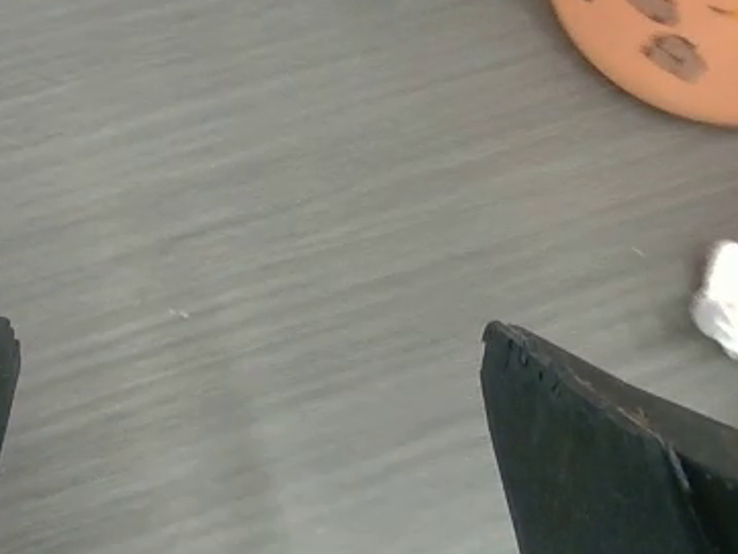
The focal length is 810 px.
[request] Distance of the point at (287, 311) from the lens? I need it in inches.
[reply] Close to 15.7 in.
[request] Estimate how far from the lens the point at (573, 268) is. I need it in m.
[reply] I'd say 0.432 m.
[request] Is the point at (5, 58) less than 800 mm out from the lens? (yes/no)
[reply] yes
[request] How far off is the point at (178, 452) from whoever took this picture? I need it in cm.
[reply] The point at (178, 452) sits about 36.7 cm away.
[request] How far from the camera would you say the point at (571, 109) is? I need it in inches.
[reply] Close to 18.3 in.
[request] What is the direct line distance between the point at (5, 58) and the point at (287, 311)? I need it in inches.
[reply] I get 8.5 in.
